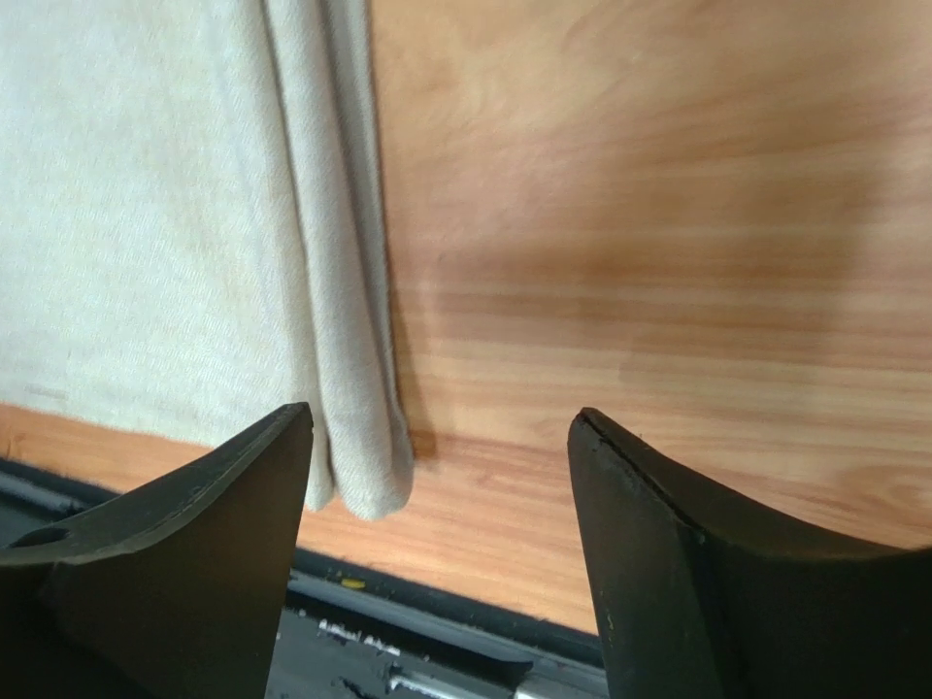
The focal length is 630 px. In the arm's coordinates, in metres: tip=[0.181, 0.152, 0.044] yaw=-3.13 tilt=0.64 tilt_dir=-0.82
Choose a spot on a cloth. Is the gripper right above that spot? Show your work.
Cloth: at (103, 151)
Going straight down, the gripper lands at: (491, 362)
Gap right in the image ≈ -0.141 m
Gap up in the image ≈ 0.052 m
Image right, in the arm's axes = (cos(yaw), sin(yaw)) = (cos(-3.13), sin(-3.13)) = (-1.000, -0.012)
Image up, in the arm's axes = (-sin(yaw), cos(yaw)) = (0.012, -1.000)
Move = gap right × image right + gap up × image up = -0.141 × (-1.000, -0.012) + 0.052 × (0.012, -1.000) = (0.142, -0.050) m
New position = tip + move = (0.181, 0.152) + (0.142, -0.050) = (0.323, 0.102) m
Length of the move = √(0.142² + (-0.050)²) = 0.151 m
Lined up (within 0.02 m)? 0.151 ≥ 0.02, so no
